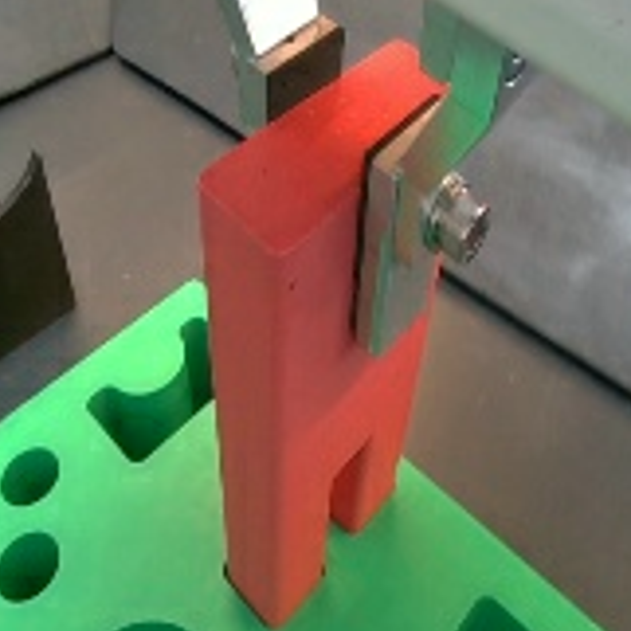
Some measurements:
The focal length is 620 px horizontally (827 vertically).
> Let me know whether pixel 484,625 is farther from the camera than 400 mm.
no
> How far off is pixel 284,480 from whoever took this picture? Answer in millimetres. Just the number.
151
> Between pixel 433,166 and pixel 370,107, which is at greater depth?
pixel 370,107
